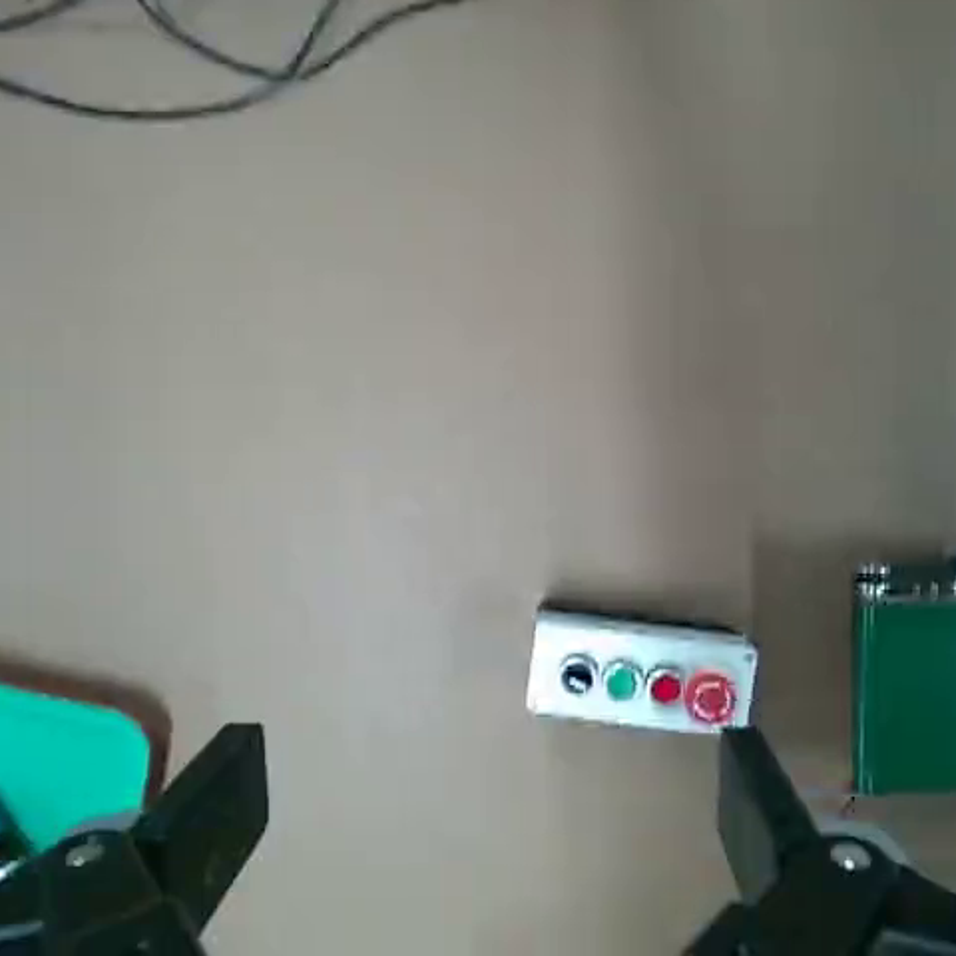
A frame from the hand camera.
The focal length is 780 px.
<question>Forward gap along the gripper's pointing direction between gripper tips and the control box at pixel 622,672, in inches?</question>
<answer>16.3</answer>
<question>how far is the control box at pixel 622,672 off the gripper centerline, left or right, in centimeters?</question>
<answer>right: 6.4</answer>
